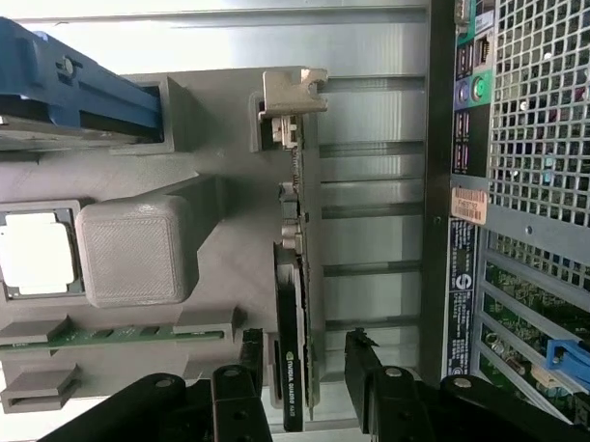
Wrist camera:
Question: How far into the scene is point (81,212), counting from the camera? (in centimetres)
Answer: 9.9 cm or so.

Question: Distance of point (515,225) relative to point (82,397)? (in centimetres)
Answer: About 28.7 cm.

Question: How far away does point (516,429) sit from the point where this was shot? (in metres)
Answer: Roughly 0.080 m from the viewpoint.

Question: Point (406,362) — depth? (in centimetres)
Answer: Looks like 27.1 cm.

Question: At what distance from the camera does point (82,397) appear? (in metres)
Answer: Maybe 0.256 m.

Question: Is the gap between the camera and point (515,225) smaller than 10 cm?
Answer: no

